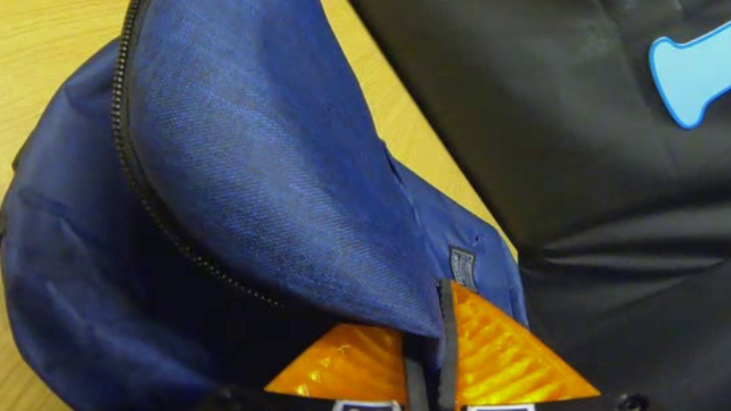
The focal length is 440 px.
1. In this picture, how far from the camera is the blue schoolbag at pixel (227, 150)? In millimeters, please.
About 100 millimeters.
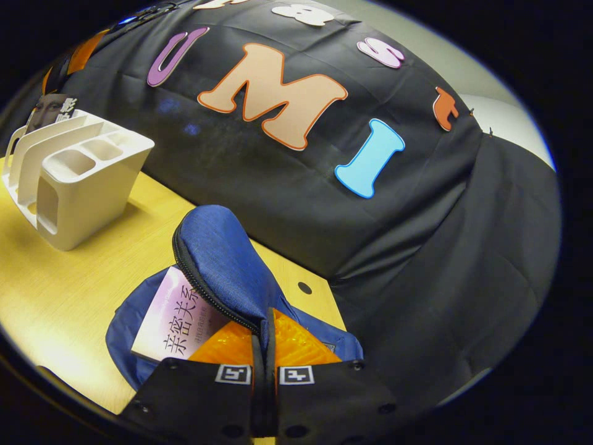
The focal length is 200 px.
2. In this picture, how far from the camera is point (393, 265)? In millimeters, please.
About 729 millimeters.
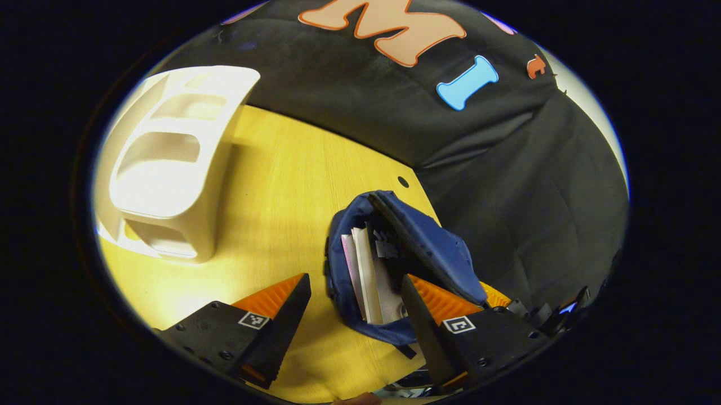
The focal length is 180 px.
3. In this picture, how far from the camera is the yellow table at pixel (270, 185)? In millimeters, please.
About 308 millimeters.
